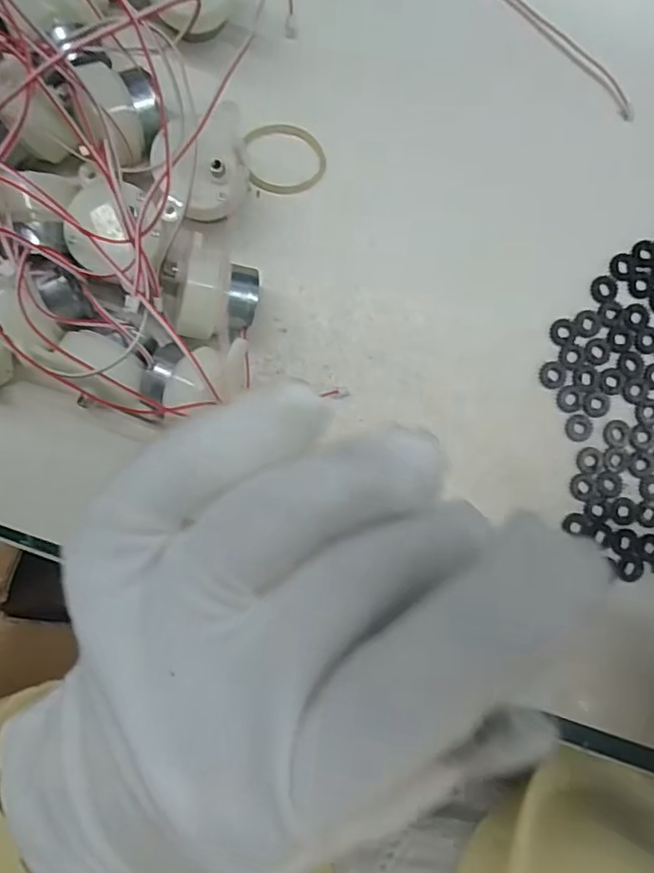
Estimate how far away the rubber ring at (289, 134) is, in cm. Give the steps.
Opposite edges: (245, 148), (322, 148)
Real size ≈ 2.9 cm
Size in pixels = 322 − 245 = 77 px
Focal length ≈ 580 px
Distance = focal length × real size ÷ size in pixels = 580 × 2.9 ÷ 77 = 21.8 cm
